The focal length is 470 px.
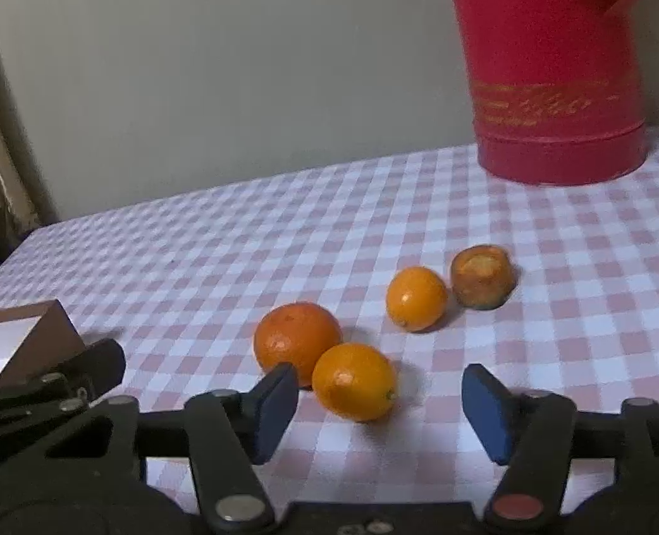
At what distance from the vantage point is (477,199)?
1.095ft

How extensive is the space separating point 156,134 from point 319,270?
15.06 inches

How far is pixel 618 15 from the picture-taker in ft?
0.82

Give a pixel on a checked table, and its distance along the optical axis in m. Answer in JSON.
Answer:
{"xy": [646, 276], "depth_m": 0.209}

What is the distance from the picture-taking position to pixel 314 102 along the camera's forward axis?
0.49 m

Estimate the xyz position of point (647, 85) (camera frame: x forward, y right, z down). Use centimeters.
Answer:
(36.7, 31.3, -18.4)

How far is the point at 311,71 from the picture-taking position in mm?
473

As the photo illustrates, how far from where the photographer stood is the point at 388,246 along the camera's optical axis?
1.027 ft

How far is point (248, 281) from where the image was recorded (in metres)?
0.33

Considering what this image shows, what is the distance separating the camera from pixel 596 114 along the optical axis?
0.28 m

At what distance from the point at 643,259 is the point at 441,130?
29.0 cm

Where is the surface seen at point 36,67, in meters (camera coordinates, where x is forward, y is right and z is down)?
(0.568, -0.453, -0.295)

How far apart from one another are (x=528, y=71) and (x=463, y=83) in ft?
0.50

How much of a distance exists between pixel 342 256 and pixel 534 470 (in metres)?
0.26

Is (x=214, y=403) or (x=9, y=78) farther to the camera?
(x=9, y=78)

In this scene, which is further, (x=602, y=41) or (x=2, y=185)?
(x=2, y=185)

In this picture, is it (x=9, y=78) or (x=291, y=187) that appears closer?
(x=291, y=187)

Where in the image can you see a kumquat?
(355,381)

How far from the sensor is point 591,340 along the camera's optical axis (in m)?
0.19
